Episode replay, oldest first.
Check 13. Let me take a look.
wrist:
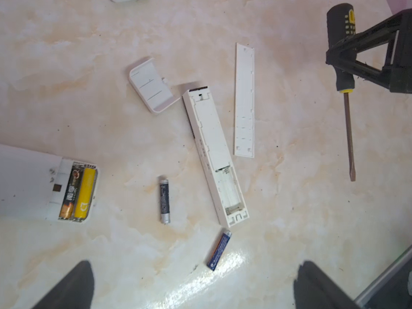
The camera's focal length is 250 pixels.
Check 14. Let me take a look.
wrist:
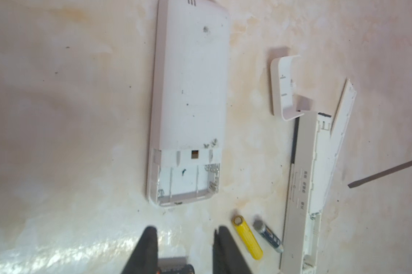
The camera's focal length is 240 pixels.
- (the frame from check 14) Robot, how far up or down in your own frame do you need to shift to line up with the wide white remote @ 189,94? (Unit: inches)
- Up 0.9 in.
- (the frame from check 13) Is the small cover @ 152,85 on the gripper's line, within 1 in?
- No.
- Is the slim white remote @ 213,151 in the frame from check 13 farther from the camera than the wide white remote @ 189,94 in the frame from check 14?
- Yes.
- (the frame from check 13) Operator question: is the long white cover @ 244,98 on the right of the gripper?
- Yes.
